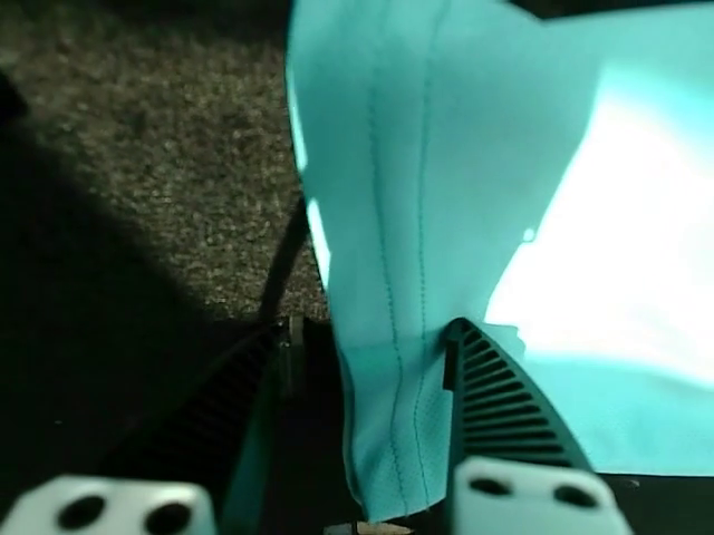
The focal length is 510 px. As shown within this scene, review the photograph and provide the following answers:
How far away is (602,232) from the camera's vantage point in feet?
0.422

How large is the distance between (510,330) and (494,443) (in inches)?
2.14

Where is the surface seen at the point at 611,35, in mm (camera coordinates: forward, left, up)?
(109, -58, 48)

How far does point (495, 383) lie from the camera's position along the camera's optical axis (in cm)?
10.3

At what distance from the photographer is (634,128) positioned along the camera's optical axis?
0.380 ft

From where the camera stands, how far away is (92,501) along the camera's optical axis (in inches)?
2.84

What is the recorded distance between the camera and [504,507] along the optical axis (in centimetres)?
7.3

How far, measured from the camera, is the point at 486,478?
0.079m

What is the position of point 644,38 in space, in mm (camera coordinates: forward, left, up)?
(109, -65, 48)

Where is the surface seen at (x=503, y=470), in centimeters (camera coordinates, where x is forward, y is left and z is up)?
(8.0, -2.5, -3.3)

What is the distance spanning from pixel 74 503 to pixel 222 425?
27 mm

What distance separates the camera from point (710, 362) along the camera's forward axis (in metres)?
0.140

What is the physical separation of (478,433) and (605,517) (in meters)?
0.025

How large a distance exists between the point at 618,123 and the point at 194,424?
0.110 meters

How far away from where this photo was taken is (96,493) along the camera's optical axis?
7.2 centimetres

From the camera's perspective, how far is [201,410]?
3.73 inches
